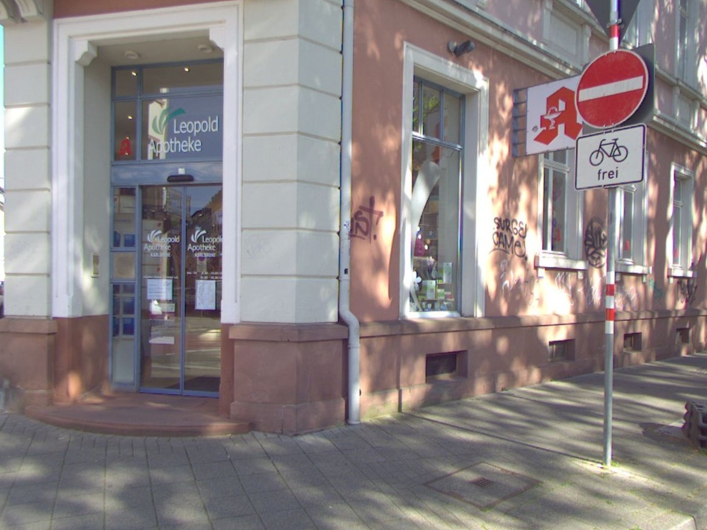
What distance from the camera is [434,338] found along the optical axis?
21.4 feet

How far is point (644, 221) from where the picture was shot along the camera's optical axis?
10.9m

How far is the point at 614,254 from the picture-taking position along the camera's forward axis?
9.93 meters

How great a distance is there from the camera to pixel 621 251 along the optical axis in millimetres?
10131

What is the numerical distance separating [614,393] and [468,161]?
330cm

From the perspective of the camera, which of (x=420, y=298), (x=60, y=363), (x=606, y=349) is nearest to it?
(x=60, y=363)

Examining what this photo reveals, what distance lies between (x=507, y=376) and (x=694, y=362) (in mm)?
5009

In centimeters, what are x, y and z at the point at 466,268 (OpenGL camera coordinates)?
(137, -5, -737)

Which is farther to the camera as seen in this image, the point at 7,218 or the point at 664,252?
the point at 664,252

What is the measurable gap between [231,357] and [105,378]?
1.88 metres

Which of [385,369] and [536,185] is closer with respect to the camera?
[385,369]

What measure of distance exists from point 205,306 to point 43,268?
5.31ft

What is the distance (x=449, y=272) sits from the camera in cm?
742

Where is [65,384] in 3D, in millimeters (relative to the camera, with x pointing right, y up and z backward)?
(-2812, -1129, -5698)

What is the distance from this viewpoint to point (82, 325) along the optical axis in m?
5.87

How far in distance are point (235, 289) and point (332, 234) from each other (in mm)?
999

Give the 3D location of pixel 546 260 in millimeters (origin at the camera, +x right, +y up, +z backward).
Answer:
(2578, 49, -8241)

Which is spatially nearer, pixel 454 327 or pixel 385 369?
pixel 385 369

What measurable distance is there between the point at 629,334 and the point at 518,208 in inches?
168

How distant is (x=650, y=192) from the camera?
11.0 m

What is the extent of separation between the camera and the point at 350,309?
555 centimetres

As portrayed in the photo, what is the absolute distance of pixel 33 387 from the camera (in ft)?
18.6

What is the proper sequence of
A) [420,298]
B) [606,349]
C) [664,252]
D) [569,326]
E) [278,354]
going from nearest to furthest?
[278,354], [420,298], [569,326], [606,349], [664,252]
